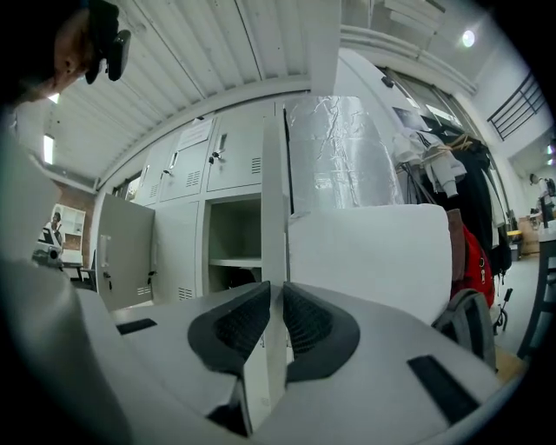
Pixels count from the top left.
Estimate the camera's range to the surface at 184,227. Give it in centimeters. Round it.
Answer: 43 centimeters
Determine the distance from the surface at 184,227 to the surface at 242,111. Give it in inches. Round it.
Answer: 22 inches
